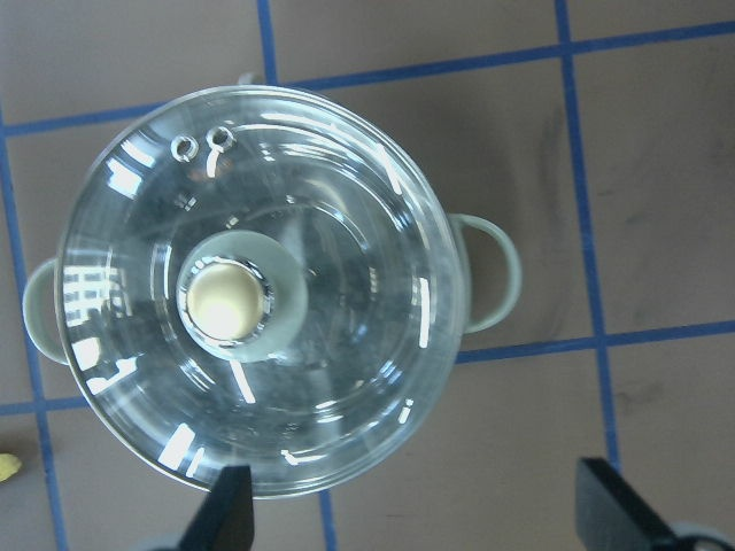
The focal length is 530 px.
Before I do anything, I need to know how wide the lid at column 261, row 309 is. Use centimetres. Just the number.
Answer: 24.6
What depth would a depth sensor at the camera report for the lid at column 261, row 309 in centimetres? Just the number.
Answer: 26.4
